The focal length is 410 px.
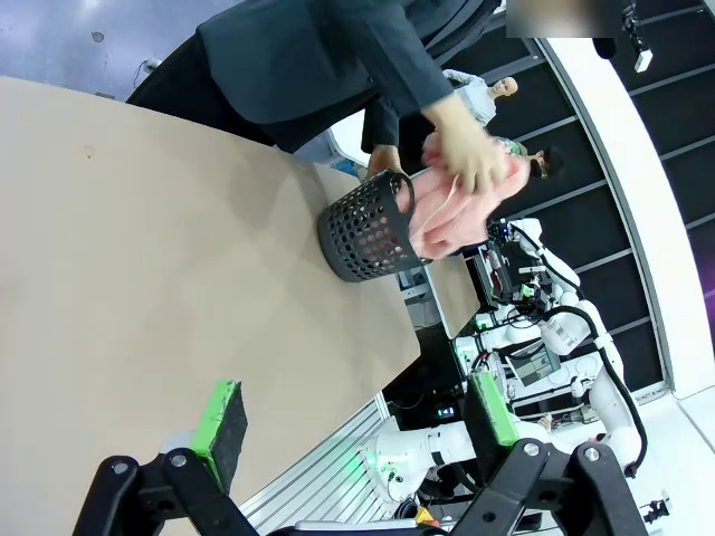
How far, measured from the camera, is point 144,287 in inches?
18.07

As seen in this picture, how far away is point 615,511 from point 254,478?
0.53m

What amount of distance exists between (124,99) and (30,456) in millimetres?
1806

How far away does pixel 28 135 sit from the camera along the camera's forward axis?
345 millimetres

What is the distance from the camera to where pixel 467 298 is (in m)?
2.72

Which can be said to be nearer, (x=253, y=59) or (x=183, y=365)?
(x=183, y=365)

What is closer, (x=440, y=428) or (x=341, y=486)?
(x=341, y=486)

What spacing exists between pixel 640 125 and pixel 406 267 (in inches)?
178.88

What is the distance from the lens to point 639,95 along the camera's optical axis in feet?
11.69

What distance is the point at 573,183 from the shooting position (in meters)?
4.30

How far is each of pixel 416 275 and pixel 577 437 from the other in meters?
3.24

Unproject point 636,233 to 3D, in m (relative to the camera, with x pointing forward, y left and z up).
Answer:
(3.874, -3.226, 0.468)

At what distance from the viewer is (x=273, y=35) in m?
0.61

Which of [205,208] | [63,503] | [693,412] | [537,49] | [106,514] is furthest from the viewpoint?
[537,49]

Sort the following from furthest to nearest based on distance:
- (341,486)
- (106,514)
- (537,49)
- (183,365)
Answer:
1. (537,49)
2. (341,486)
3. (183,365)
4. (106,514)

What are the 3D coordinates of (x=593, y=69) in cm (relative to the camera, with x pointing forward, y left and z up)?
(378.5, -281.7, 242.8)

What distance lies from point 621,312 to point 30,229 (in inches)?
208.61

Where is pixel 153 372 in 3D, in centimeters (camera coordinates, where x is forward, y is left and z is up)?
(42.8, 23.9, -11.5)

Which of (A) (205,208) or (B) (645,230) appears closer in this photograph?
(A) (205,208)

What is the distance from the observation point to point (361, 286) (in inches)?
40.09

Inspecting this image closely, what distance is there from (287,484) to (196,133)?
69.3cm

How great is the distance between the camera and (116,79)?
152.7 cm

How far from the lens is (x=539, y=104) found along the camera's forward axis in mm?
4329
